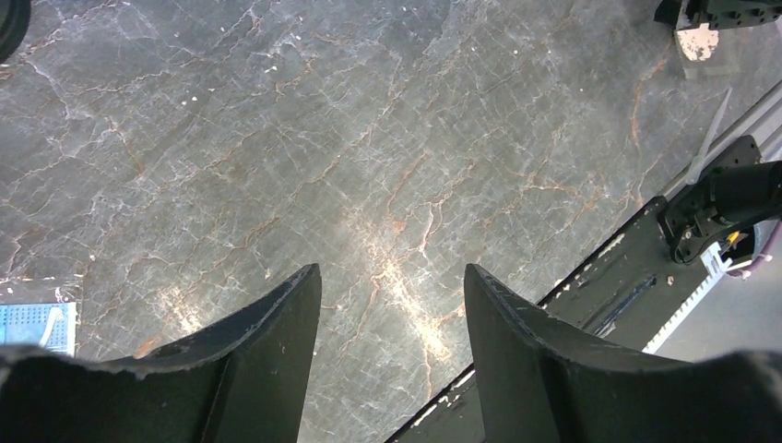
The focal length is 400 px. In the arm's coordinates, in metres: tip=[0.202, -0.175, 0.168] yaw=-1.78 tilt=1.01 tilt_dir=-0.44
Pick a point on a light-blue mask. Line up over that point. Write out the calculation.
Light-blue mask: at (35, 325)
Spot straight below the gripper: (320, 265)
Gap right in the image: about -0.171 m
Gap up in the image: about -0.034 m
Image right, in the arm's axes = (cos(yaw), sin(yaw)) = (cos(-1.78), sin(-1.78)) = (-0.208, -0.978)
Image up, in the arm's axes = (-sin(yaw), cos(yaw)) = (0.978, -0.208)
Move = gap right * image right + gap up * image up = -0.171 * (-0.208, -0.978) + (-0.034) * (0.978, -0.208) = (0.002, 0.174) m
New position = tip + move = (0.202, -0.175) + (0.002, 0.174) = (0.204, -0.001) m
Length of the move = sqrt(0.002^2 + 0.174^2) = 0.174 m
Already lined up (within 0.02 m)? 0.174 >= 0.02, so no
